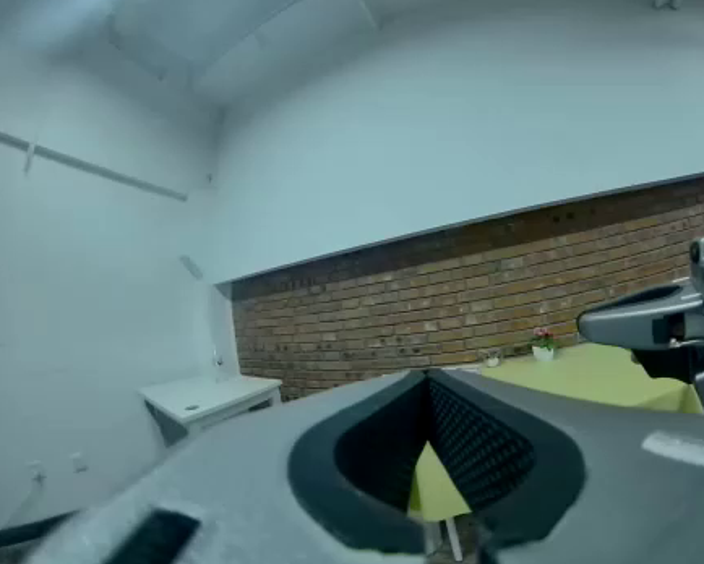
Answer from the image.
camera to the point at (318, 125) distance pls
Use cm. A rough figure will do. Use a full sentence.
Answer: The estimated depth of the point at (318, 125) from the camera is 141cm.
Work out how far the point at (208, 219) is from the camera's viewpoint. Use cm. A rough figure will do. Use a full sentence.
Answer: Seen from the camera, the point at (208, 219) lies at a depth of 199cm.
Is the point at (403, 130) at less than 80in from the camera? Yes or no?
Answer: yes
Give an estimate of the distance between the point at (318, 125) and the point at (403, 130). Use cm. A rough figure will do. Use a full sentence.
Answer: Taking depth into account, the point at (318, 125) and the point at (403, 130) are 61cm apart.
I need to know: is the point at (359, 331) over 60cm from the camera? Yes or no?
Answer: yes
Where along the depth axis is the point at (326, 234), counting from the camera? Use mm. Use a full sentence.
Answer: The point at (326, 234) has a depth from the camera of 1345mm.
